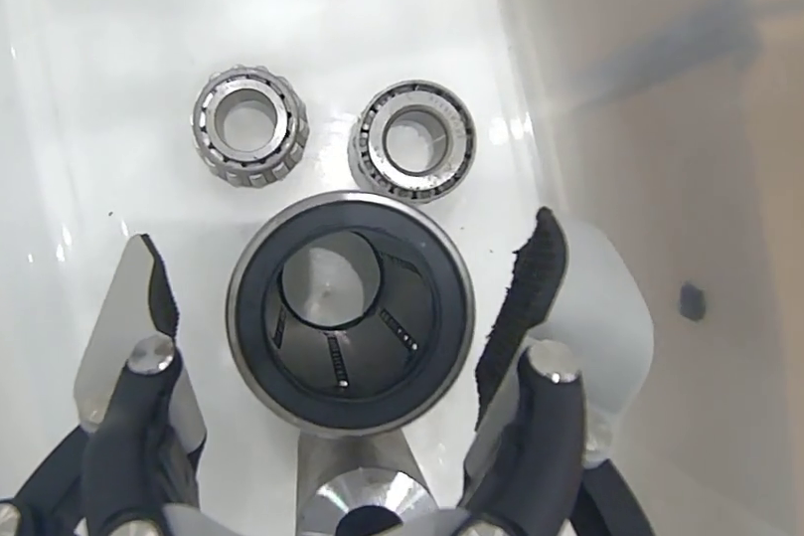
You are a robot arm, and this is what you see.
Q: To shove the steel bushing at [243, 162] toward the middle of the image, which side of it do you press on, left or right?
Options: left | right
A: left
Q: Of the right or left border of the picture, which does the steel bushing sit nearer to?
Options: right | left
A: left
